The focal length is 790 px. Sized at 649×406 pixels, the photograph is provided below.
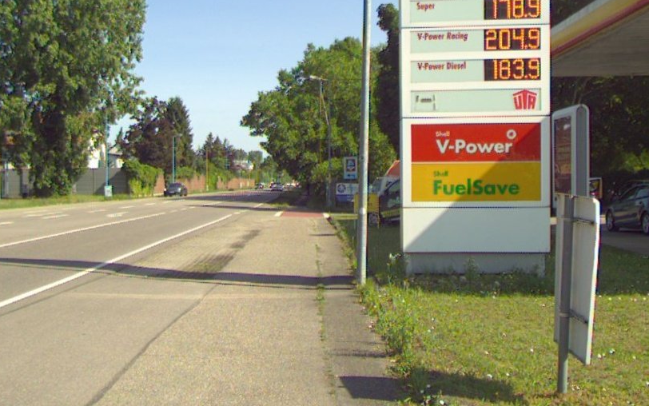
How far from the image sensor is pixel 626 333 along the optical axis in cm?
732

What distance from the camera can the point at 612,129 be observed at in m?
41.0

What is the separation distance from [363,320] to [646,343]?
2528 mm

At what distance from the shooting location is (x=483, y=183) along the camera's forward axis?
11194 millimetres

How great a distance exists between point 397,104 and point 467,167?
1284 millimetres

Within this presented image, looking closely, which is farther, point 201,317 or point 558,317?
point 201,317

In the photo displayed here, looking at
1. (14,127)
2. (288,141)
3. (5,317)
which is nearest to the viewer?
(5,317)

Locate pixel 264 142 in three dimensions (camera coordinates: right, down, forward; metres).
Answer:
(-4.73, -4.51, 60.98)

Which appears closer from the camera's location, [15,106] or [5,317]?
[5,317]

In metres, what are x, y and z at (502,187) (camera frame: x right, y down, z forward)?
(2.45, -0.22, 11.23)

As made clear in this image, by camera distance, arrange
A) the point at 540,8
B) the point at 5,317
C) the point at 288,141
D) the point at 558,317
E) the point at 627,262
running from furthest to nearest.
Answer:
the point at 288,141 > the point at 627,262 > the point at 540,8 > the point at 5,317 > the point at 558,317

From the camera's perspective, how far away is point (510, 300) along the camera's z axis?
29.2 feet

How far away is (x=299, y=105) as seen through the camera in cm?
5934

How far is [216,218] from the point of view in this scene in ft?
87.9

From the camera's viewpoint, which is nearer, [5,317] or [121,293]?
[5,317]

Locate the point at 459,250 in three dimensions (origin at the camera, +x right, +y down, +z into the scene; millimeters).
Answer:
(1864, 637, 11327)

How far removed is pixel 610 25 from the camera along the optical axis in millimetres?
19387

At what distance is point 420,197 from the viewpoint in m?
11.2

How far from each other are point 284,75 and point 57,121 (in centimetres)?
2075

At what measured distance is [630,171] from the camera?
140 ft

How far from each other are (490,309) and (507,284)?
6.81 feet

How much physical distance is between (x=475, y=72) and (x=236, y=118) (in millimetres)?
49205

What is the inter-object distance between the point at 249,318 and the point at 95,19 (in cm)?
6530
